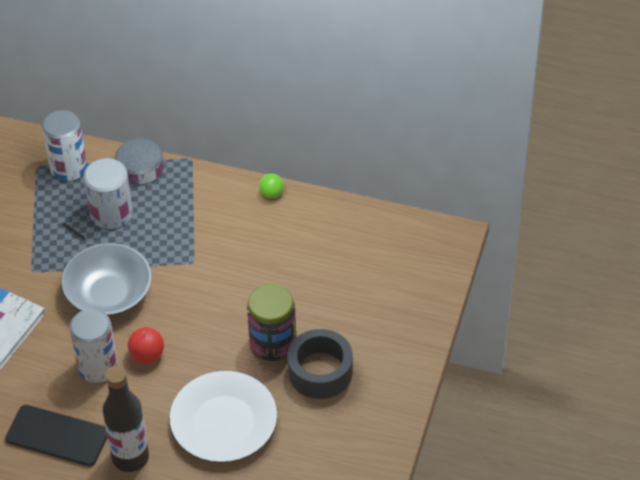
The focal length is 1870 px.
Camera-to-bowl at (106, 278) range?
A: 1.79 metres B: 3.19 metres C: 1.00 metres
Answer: B
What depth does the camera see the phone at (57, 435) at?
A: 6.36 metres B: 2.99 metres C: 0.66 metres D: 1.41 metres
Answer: B
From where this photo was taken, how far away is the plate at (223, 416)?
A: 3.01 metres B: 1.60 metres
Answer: A
